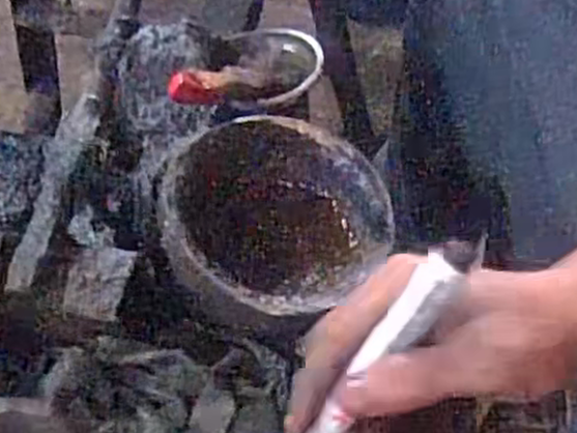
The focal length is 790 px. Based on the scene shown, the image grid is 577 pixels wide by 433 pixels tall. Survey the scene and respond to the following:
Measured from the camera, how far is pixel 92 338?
401mm

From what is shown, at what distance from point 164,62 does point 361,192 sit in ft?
0.46

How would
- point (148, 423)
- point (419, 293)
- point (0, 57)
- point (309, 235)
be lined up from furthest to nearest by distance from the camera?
point (0, 57)
point (309, 235)
point (148, 423)
point (419, 293)

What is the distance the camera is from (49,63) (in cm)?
104.5

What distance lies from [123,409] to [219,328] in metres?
0.06

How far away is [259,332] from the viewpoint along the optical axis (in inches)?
16.51

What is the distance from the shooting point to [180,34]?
0.48 m

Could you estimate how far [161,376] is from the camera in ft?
1.34

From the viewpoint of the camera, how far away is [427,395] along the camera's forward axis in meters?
0.32

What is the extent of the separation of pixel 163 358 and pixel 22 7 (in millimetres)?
707

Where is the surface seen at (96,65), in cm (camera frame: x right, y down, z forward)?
(-10.9, -8.5, 44.5)

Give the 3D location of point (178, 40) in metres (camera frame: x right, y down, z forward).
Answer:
(-0.066, -0.106, 0.474)

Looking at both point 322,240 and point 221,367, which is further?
point 322,240

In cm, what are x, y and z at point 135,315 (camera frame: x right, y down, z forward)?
(-8.0, 5.2, 40.9)

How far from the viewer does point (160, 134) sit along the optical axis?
1.472 feet

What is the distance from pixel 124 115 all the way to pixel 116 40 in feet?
0.15

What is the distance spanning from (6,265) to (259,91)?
0.597 ft

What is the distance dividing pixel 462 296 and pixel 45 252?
208 mm

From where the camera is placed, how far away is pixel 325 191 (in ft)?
1.55

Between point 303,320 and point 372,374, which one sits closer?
point 372,374

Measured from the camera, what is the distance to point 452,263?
12.34 inches

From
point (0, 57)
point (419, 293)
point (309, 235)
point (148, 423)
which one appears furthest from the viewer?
point (0, 57)

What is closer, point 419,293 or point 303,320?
point 419,293
